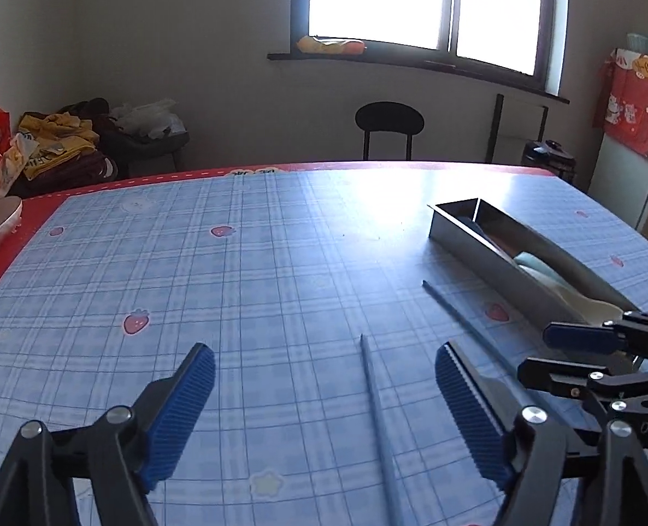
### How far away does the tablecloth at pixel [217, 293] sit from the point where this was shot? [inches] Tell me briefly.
That's 11.6 inches.

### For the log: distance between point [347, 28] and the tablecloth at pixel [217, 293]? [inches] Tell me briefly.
About 51.9 inches.

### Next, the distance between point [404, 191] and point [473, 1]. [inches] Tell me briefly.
About 55.9 inches apart.

